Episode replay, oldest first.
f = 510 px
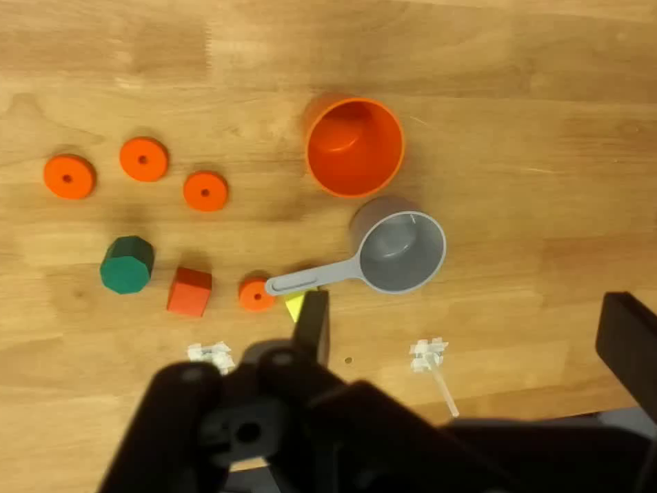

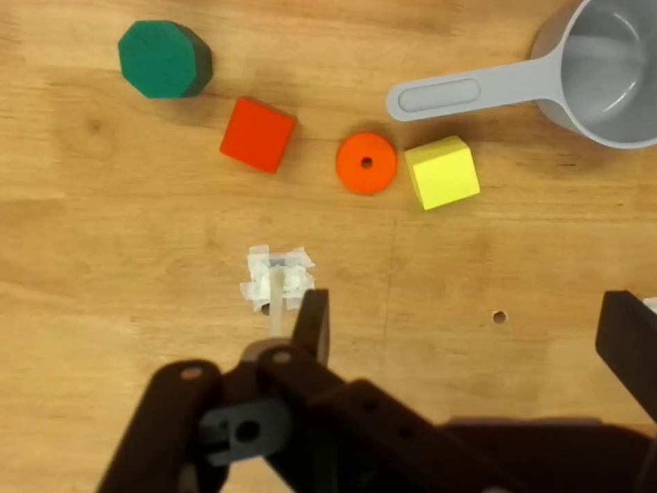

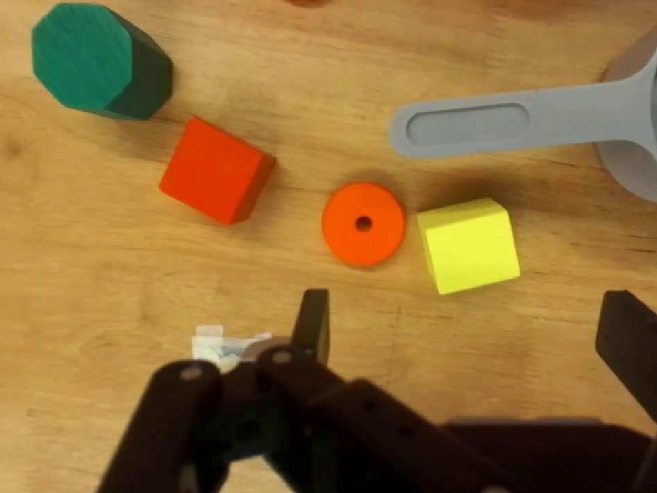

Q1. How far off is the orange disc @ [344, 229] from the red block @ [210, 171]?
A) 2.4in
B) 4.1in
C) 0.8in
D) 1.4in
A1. A

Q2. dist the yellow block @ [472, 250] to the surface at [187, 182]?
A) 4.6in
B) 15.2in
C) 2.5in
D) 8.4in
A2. A

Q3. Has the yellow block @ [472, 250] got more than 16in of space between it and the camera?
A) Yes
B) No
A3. B

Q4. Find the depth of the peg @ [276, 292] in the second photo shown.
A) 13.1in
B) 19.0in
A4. A

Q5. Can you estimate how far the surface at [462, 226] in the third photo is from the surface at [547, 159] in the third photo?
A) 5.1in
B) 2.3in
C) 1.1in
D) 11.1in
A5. B

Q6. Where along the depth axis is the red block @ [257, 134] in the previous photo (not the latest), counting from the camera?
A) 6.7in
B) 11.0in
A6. B

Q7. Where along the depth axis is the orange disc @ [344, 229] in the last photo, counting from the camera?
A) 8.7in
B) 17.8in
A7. A

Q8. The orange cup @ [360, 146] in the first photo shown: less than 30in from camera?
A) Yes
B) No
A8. A

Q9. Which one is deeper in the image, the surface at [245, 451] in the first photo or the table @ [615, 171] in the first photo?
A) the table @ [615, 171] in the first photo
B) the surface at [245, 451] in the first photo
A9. A

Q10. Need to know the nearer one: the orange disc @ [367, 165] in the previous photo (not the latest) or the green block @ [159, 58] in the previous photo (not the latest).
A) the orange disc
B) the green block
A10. B

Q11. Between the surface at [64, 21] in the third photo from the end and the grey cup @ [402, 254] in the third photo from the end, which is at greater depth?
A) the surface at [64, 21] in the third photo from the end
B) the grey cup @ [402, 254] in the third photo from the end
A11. B

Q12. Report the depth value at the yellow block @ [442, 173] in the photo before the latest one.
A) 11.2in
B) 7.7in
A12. A

